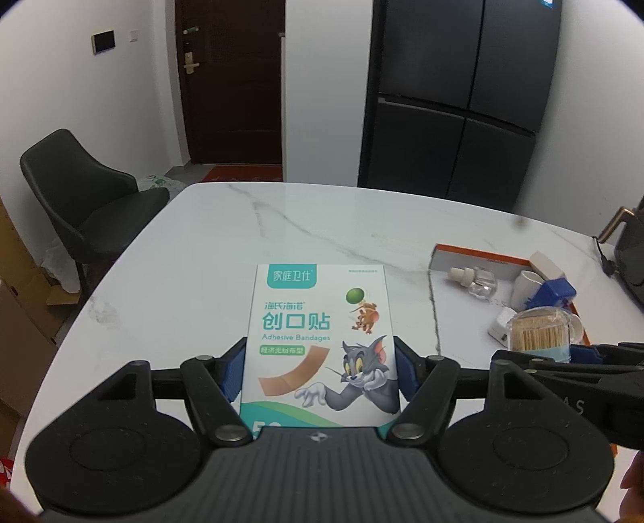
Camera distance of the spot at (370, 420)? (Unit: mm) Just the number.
112
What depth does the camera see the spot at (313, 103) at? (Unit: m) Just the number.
1.128
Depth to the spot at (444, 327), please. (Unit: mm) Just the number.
363
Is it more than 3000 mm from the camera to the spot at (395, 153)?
no
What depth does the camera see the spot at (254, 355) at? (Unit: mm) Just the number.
127
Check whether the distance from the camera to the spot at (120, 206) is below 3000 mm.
yes
